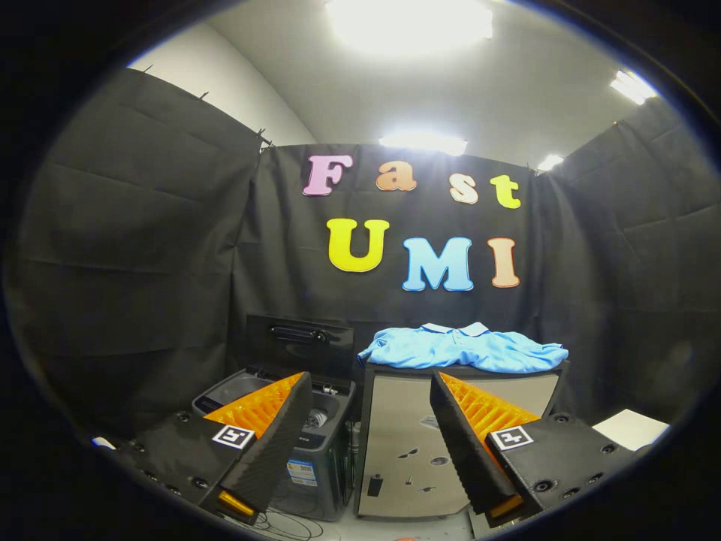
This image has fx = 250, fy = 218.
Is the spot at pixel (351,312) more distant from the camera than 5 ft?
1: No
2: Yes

1

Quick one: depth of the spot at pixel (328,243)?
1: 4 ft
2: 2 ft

1

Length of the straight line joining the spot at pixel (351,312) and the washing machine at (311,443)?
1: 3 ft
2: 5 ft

1

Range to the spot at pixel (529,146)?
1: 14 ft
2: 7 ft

2

